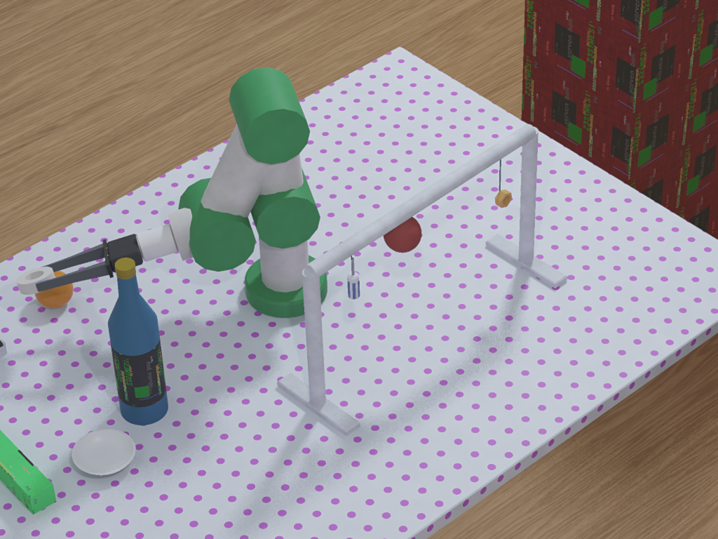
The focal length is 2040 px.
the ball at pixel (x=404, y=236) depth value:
3.13 metres
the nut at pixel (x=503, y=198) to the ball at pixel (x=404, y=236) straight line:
0.24 metres
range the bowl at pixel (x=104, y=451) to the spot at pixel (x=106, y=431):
0.03 metres
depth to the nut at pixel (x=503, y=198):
3.30 metres
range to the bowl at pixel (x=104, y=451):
3.15 metres
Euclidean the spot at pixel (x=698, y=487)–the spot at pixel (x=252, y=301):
1.35 metres
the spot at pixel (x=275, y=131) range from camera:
3.14 metres
